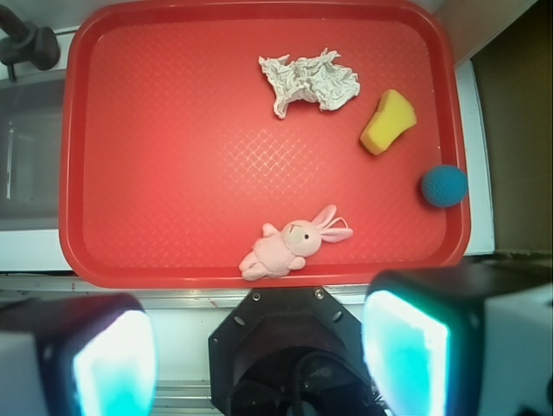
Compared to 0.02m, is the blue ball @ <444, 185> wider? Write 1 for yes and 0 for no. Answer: 1
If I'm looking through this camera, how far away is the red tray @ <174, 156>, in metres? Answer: Depth: 0.28m.
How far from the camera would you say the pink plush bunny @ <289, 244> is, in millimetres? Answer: About 249mm from the camera.
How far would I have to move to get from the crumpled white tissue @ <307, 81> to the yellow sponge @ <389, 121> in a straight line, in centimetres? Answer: I get 8cm.
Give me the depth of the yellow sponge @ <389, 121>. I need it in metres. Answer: 0.26m.
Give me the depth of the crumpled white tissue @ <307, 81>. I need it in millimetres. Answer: I'd say 261mm.
